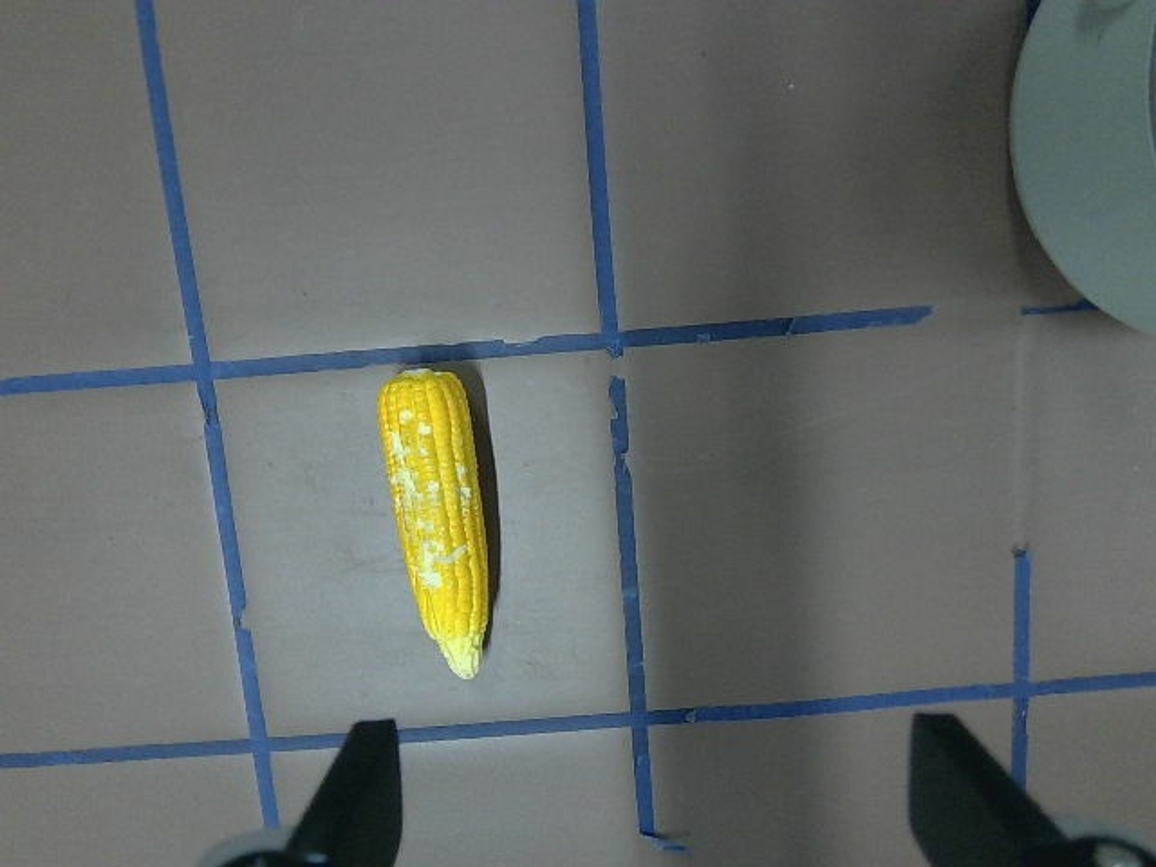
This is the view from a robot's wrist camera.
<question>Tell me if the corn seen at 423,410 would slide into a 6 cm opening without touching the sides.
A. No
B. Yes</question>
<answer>B.</answer>
